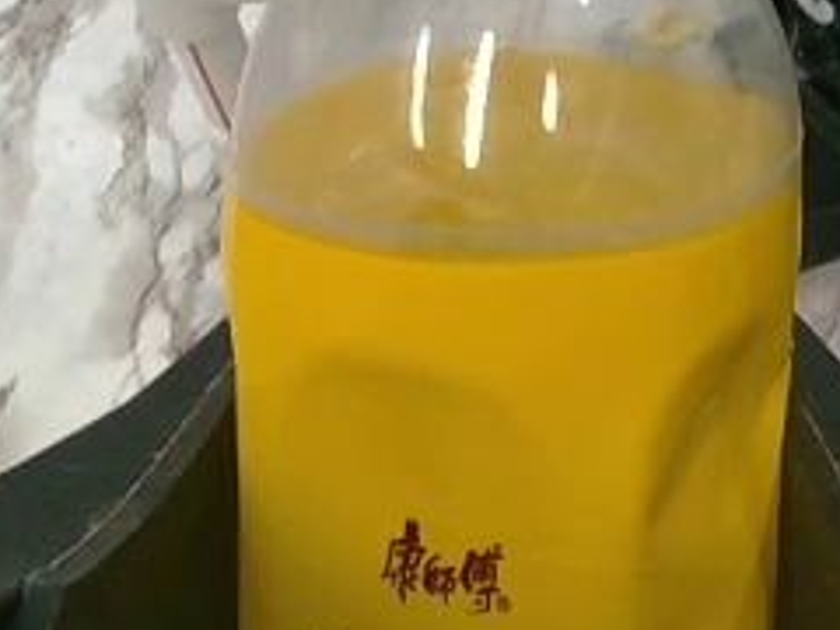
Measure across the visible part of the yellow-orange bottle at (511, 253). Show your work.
Physical span ≈ 4.2 cm
Edges: (225, 253), (796, 253)
Span in the image = 796 - 225 = 571 px
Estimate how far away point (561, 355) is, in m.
0.09
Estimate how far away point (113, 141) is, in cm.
59.5
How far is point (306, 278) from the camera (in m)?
0.09
